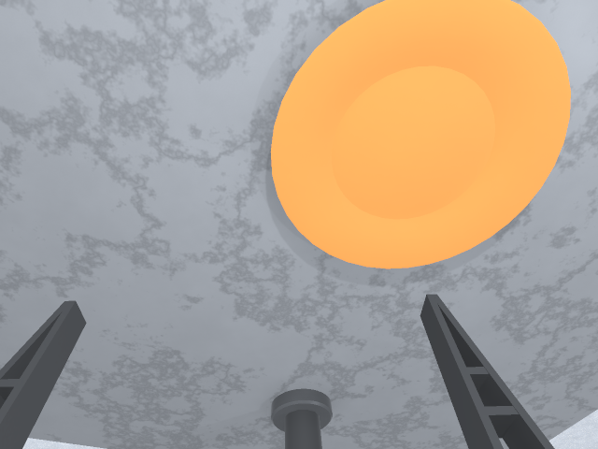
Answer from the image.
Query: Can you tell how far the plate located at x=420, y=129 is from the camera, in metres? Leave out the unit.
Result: 0.319
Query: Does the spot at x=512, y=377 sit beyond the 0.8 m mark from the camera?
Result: no
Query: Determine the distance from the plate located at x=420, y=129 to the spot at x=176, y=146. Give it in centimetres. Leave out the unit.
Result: 20.8
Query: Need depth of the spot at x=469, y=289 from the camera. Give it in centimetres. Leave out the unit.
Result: 43.8
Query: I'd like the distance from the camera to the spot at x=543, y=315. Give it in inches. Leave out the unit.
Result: 18.5
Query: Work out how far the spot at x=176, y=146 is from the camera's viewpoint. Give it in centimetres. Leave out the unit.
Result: 32.2
